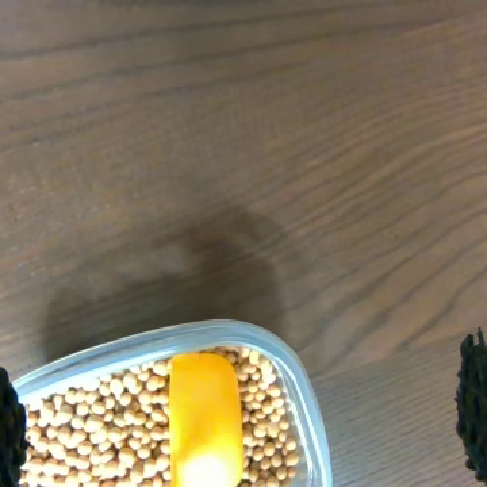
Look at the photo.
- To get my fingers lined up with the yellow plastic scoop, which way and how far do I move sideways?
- 0.9 cm to the left.
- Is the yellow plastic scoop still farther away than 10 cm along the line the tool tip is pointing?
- No.
